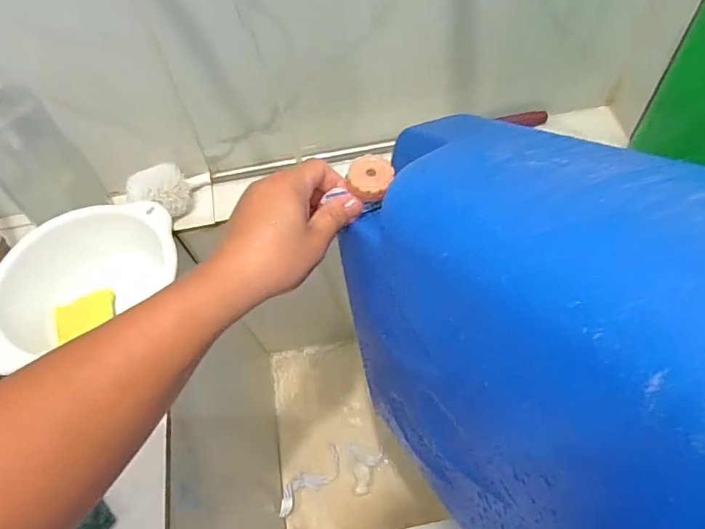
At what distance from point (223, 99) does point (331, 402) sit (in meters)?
0.591

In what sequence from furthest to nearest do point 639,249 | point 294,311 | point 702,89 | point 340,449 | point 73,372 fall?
point 294,311 → point 340,449 → point 702,89 → point 73,372 → point 639,249

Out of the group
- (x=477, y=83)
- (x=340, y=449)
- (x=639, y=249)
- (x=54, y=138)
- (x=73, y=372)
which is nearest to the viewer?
(x=639, y=249)

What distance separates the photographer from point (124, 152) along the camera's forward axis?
2.377ft

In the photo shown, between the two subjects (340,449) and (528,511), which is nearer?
(528,511)

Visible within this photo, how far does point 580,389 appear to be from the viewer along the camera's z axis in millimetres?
209

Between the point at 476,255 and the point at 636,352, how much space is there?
9.8 cm

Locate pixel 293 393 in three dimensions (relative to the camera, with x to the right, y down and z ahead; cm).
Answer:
(-11.6, 25.2, 97.7)

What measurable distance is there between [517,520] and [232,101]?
0.565m

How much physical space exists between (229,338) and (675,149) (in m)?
0.683

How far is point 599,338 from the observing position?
19.7 centimetres

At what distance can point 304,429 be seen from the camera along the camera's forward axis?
3.058ft

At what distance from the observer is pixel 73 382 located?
270 millimetres

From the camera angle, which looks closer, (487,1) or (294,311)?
(487,1)

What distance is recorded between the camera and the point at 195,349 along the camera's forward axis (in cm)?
31.1

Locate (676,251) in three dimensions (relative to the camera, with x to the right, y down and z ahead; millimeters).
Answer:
(128, -5, 198)

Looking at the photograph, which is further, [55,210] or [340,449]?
[340,449]

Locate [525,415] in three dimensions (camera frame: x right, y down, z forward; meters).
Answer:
(0.085, 0.075, 0.247)

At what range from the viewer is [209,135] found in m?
0.675

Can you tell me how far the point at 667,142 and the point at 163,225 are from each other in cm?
59.7

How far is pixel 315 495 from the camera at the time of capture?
2.824 ft

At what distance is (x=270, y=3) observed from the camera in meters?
0.551

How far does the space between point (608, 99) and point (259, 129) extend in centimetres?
52.3
